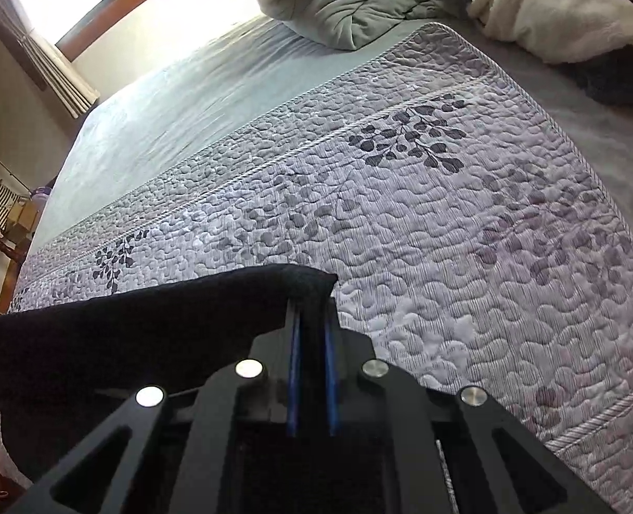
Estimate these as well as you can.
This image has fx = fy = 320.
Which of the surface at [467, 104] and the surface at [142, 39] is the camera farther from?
The surface at [142, 39]

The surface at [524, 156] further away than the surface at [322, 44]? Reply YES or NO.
NO

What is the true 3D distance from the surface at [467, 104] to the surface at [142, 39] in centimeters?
Around 200.9 centimeters

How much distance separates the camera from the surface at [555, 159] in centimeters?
Around 31.9 centimeters

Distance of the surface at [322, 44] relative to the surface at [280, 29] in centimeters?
Around 30.4 centimeters

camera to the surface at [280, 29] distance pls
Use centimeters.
Around 86.6 centimeters

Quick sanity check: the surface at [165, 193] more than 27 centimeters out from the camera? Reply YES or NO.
YES

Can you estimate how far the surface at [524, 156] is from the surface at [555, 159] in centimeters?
Around 4.8 centimeters

